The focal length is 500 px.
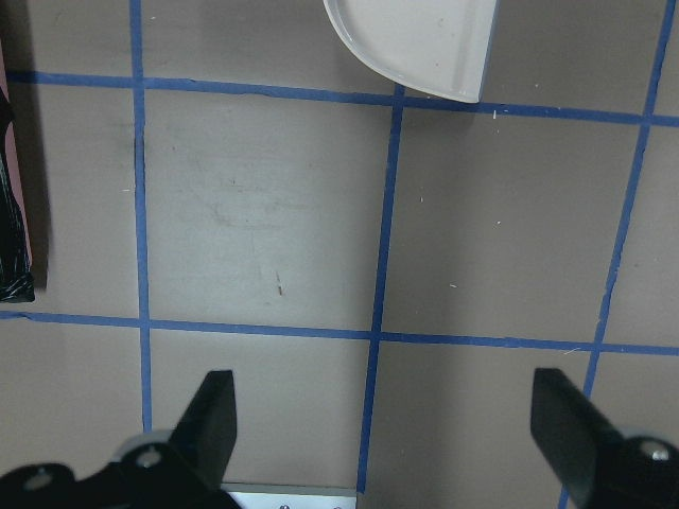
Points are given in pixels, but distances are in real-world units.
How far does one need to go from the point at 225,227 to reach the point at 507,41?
315mm

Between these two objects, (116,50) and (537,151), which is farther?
(537,151)

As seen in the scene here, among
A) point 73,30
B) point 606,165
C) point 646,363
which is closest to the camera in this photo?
point 73,30

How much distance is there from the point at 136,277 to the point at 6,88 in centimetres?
20.1

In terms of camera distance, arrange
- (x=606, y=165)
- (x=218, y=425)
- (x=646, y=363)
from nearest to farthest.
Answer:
1. (x=218, y=425)
2. (x=606, y=165)
3. (x=646, y=363)

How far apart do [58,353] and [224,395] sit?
47.1 centimetres

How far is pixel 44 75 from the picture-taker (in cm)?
44.4

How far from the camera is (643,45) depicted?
0.456 meters

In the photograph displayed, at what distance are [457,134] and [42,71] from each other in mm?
382

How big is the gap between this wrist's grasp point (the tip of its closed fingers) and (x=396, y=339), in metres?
0.369

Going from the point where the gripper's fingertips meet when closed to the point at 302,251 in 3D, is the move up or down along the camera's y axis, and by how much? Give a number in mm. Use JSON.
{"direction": "up", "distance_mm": 40}

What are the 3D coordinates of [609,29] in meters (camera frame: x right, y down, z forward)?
(0.239, -0.205, 0.451)

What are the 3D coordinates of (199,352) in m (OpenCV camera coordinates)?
(-0.154, 0.104, 0.518)

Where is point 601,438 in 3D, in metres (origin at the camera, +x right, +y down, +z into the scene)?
(0.055, 0.041, 0.108)

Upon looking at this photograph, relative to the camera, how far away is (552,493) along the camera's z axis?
579 millimetres

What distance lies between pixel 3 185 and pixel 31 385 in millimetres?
222

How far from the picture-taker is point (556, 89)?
46.3 centimetres

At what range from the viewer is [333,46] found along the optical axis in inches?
17.58

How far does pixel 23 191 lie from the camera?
18.47 inches

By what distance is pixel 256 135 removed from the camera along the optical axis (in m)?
0.464

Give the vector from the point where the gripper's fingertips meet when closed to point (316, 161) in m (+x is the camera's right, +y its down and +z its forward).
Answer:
(-0.041, -0.126, 0.313)

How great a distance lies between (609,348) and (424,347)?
7.90 inches

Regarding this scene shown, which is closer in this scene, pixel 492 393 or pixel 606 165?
pixel 606 165

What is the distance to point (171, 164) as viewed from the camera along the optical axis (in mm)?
468

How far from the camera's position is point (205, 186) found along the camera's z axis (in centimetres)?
47.4

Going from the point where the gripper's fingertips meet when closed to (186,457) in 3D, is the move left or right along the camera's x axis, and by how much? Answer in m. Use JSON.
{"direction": "left", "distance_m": 0.045}

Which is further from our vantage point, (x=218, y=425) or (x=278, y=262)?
(x=278, y=262)
